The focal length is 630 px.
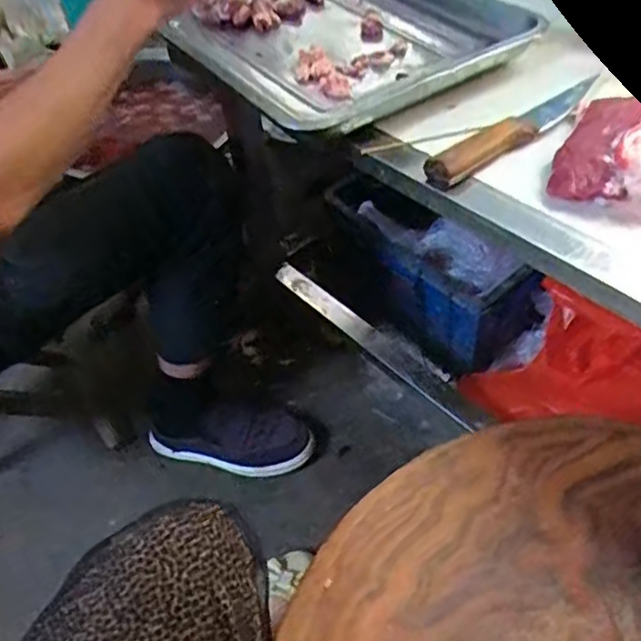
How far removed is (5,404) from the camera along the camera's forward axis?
0.935 m

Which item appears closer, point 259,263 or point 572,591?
point 572,591

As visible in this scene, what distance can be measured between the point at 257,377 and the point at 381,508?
611 mm

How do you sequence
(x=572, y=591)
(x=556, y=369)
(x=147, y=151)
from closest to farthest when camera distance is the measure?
(x=572, y=591), (x=147, y=151), (x=556, y=369)

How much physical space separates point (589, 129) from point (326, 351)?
633 mm

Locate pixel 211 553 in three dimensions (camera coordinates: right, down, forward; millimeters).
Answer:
(-69, 148, 398)

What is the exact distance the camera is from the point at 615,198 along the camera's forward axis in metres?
0.513

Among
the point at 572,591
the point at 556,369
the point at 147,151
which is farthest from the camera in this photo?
the point at 556,369

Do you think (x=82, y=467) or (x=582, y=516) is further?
(x=82, y=467)

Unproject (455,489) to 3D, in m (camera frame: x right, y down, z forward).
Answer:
(0.110, 0.137, 0.509)

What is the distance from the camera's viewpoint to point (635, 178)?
19.90 inches

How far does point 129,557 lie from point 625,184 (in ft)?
1.518

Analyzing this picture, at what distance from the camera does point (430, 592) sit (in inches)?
18.08

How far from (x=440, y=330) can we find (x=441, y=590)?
0.559 meters

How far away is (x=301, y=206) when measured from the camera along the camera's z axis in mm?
1009

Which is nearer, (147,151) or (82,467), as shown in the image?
(147,151)

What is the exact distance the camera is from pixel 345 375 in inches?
41.13

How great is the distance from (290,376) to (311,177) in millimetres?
346

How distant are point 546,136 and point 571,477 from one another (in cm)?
30.7

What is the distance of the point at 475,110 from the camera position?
2.129ft

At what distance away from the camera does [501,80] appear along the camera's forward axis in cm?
66.3

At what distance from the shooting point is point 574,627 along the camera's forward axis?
43.5 cm

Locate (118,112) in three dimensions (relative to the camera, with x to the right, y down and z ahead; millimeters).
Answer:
(-284, -293, 885)
